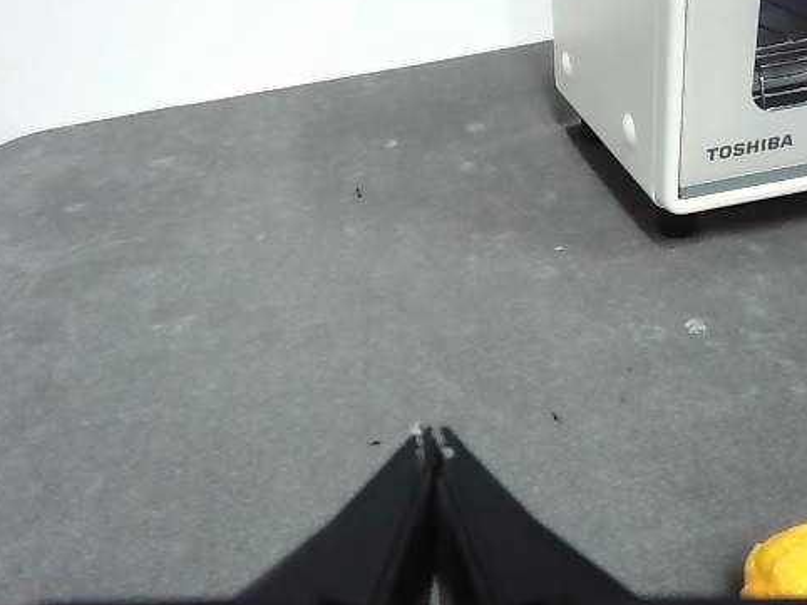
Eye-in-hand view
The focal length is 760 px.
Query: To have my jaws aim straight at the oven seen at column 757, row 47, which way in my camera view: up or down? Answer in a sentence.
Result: Move up in the image.
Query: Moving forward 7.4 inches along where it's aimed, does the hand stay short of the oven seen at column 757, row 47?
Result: Yes.
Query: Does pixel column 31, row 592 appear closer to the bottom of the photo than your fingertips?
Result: Yes.
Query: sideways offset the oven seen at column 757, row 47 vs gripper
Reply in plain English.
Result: 5.5 inches right to line up with the oven seen at column 757, row 47.
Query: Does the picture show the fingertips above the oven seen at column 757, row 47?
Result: No.
